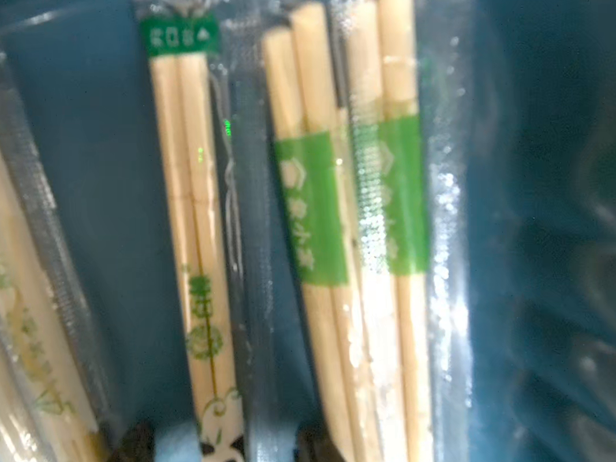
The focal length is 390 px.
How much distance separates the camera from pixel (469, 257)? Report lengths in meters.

About 0.082 meters.

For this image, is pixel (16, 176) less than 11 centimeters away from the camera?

Yes.

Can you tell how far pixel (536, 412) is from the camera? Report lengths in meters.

About 0.093 meters.

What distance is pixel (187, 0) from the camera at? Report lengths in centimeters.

About 5.9 centimeters.

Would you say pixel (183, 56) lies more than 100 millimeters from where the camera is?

No.

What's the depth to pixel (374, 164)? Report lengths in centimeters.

About 7.1 centimeters.

